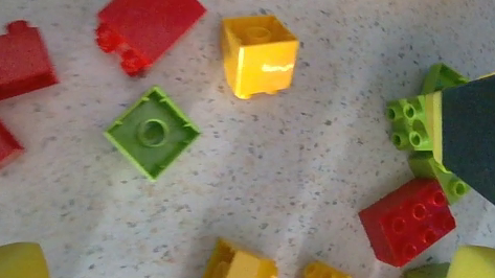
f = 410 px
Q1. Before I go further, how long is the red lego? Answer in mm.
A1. 51 mm

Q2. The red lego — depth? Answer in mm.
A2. 229 mm

